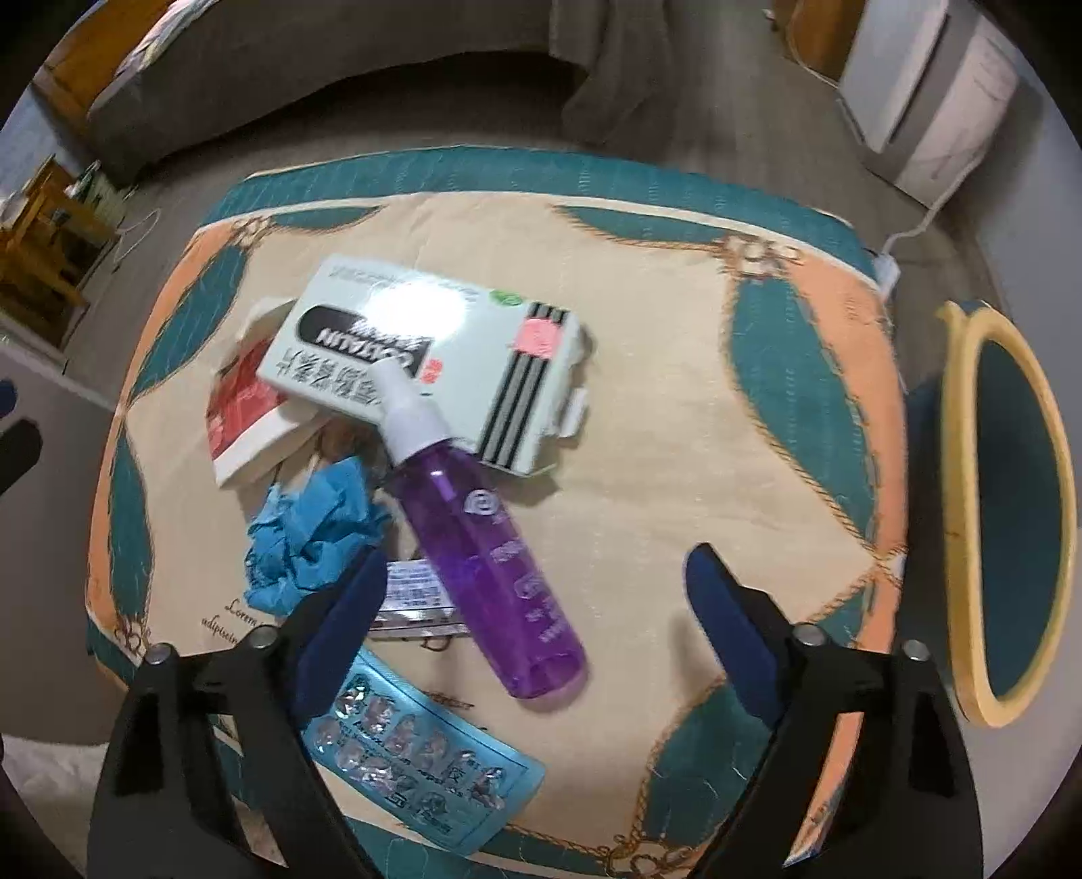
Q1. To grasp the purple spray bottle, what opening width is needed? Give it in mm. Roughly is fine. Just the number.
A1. 30

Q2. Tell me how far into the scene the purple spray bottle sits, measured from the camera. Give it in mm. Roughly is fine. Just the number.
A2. 125

